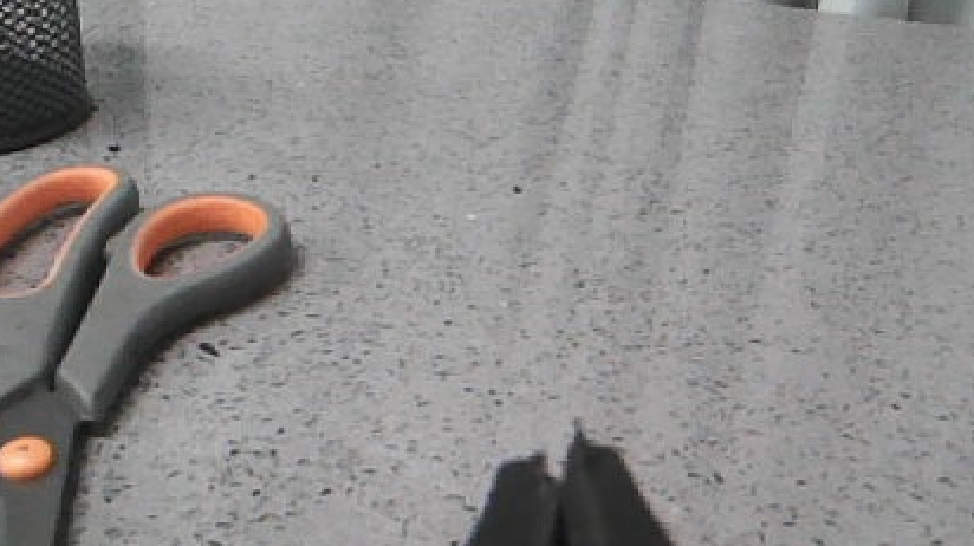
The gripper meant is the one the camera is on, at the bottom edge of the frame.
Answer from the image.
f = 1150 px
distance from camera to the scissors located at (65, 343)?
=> Approx. 0.254 metres.
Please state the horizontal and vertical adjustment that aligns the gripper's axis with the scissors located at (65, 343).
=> Left: 0.108 metres; down: 0.042 metres.
